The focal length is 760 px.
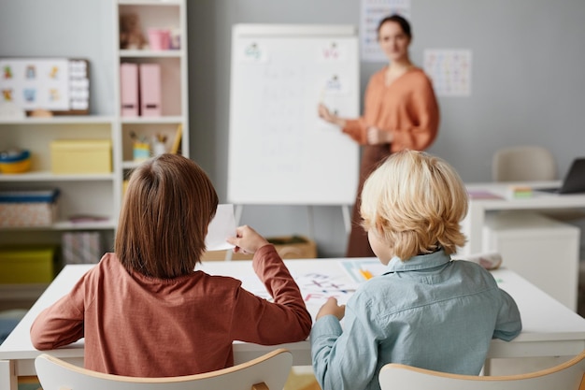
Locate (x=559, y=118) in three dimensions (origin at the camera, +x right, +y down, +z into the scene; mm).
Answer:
(1685, -484, 4793)

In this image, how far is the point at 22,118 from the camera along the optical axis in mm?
4125

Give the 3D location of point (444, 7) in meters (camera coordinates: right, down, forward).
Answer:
(0.91, -1.12, 4.57)

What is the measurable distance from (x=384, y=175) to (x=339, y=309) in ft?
1.21

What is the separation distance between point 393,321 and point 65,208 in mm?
3388

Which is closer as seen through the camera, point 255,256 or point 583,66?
point 255,256

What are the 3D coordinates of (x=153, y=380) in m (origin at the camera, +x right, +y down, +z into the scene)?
(-0.23, 0.31, 1.28)

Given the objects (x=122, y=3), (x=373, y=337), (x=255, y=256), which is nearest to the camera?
(x=373, y=337)

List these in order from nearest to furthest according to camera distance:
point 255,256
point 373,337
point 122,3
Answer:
point 373,337 < point 255,256 < point 122,3

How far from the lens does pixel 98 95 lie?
4.37m

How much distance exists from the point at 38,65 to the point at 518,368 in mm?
3109

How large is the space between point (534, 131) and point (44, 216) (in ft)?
9.83

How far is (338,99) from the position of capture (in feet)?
13.8

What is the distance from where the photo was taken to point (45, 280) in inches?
167

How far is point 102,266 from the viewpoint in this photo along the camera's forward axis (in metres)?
1.52

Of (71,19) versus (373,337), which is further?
(71,19)

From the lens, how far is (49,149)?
4.38 m

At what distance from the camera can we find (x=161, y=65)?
4.36m

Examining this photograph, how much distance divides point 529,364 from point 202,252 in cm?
147

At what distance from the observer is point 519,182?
443cm

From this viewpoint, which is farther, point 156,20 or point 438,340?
point 156,20

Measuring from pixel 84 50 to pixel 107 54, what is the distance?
128mm

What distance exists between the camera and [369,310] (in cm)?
146
